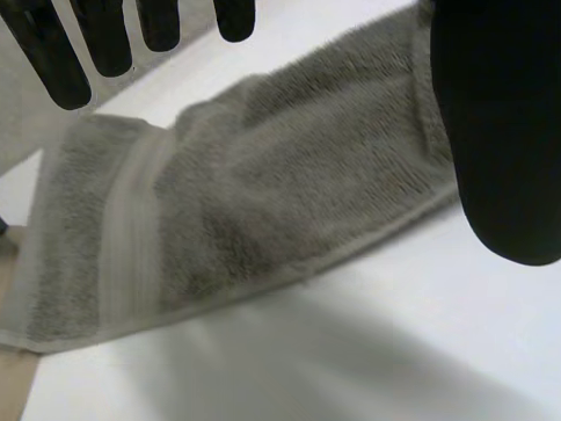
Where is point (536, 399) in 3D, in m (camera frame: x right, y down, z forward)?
(0.073, 0.054, 0.137)

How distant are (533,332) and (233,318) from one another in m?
0.117

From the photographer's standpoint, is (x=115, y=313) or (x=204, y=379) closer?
(x=204, y=379)

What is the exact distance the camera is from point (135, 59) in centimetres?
69.3

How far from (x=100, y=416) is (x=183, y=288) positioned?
0.068 meters

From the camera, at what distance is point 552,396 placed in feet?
0.444

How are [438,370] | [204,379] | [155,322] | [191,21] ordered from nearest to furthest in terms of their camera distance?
1. [438,370]
2. [204,379]
3. [155,322]
4. [191,21]

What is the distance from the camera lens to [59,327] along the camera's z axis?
0.805 feet

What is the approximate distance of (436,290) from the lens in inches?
6.86

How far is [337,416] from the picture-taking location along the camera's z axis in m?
0.159

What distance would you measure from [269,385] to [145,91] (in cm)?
53.2

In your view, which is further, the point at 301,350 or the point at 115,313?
the point at 115,313

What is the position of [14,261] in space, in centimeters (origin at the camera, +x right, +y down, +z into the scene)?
(-17.8, 3.4, 29.1)

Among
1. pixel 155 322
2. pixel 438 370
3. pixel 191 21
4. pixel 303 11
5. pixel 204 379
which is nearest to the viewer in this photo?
pixel 438 370

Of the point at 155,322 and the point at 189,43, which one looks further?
the point at 189,43

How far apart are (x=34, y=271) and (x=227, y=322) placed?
135 millimetres

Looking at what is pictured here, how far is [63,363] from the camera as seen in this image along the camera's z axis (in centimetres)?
23.4

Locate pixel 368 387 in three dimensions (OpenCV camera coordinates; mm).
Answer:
(30, 62, 162)

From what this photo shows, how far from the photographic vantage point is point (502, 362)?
0.483 ft

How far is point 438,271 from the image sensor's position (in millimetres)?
179

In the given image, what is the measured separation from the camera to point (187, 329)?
8.43 inches

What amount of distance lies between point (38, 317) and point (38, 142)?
18.46 inches

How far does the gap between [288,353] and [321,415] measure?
0.092ft
